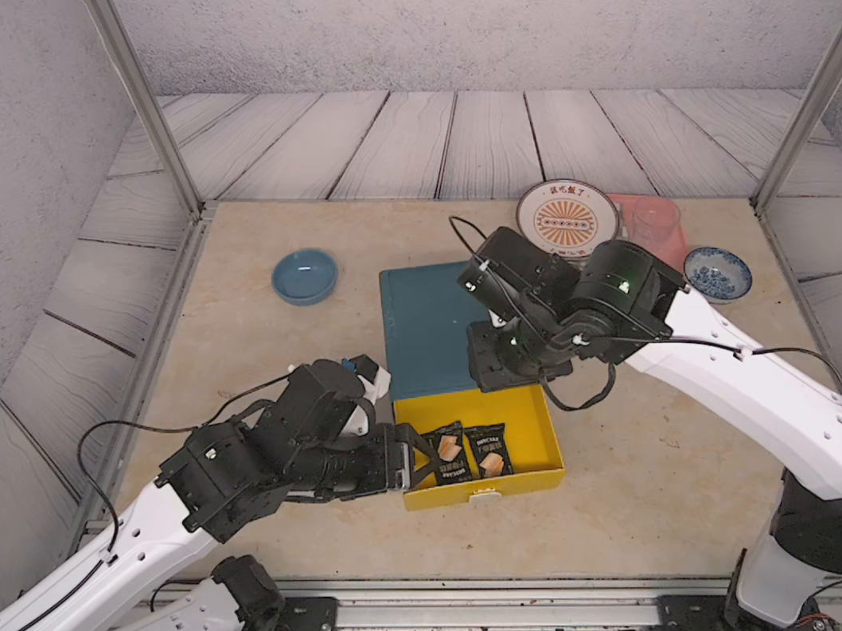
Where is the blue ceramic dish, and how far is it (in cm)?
(306, 276), 110.2 cm
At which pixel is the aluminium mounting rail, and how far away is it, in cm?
(382, 628), 76.1 cm
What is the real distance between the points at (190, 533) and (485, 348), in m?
0.29
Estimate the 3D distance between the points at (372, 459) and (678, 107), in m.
0.85
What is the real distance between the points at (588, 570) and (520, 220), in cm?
60.8
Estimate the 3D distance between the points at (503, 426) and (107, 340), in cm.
65.1
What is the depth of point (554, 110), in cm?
111.8
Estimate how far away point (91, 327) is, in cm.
91.4
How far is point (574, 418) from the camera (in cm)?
94.6
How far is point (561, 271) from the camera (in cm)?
49.8
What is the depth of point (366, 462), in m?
0.61
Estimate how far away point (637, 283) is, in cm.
44.3
